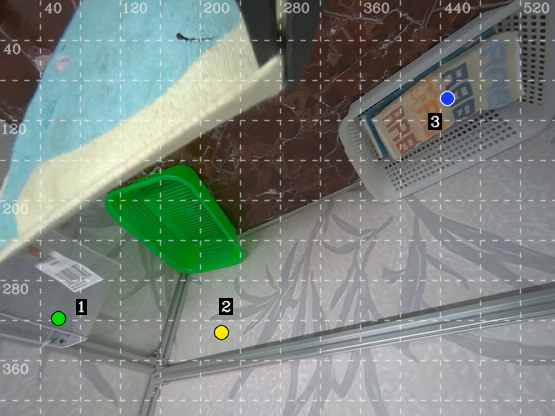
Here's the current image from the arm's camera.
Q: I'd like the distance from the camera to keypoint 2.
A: 69.5 cm
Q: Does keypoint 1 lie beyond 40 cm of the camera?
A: yes
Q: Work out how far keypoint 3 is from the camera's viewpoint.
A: 48.9 cm
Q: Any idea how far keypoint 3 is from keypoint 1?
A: 93.1 cm
